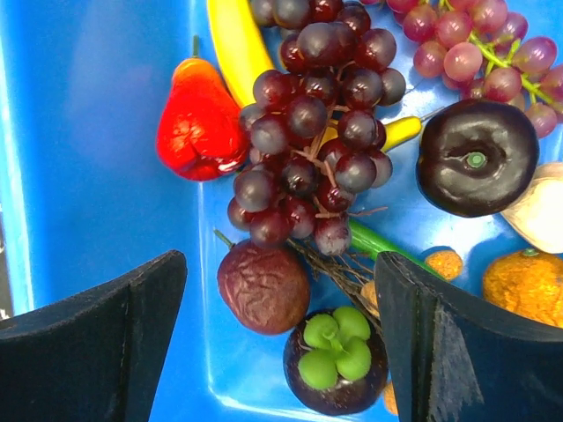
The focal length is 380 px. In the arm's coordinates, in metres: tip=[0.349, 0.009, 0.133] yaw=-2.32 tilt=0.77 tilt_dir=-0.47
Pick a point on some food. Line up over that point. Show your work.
Food: at (534, 285)
Where the gripper would land: (308, 233)
Offset right in the image ~ 0.118 m
Offset up in the image ~ -0.028 m
Image right, in the arm's axes = (cos(yaw), sin(yaw)) = (cos(-2.32), sin(-2.32)) = (-0.681, -0.732)
Image up, in the arm's axes = (-sin(yaw), cos(yaw)) = (0.732, -0.681)
Move = offset right * image right + offset up * image up = 0.118 * (-0.681, -0.732) + (-0.028) * (0.732, -0.681) = (-0.101, -0.067) m
New position = tip + move = (0.349, 0.009) + (-0.101, -0.067) = (0.248, -0.058) m
Distance to move = sqrt((-0.101)**2 + (-0.067)**2) = 0.121 m
Already lined up (within 0.02 m)? 0.121 >= 0.02, so no
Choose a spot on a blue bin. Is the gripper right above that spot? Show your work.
Blue bin: at (80, 57)
Where the gripper would land: (308, 233)
Offset right in the image ~ -0.107 m
Offset up in the image ~ 0.087 m
Image right, in the arm's axes = (cos(yaw), sin(yaw)) = (cos(-2.32), sin(-2.32)) = (-0.681, -0.732)
Image up, in the arm's axes = (-sin(yaw), cos(yaw)) = (0.732, -0.681)
Move = offset right * image right + offset up * image up = -0.107 * (-0.681, -0.732) + 0.087 * (0.732, -0.681) = (0.137, 0.019) m
New position = tip + move = (0.349, 0.009) + (0.137, 0.019) = (0.486, 0.028) m
Distance to move = sqrt(0.137**2 + 0.019**2) = 0.138 m
Lined up (within 0.02 m)? 0.138 >= 0.02, so no
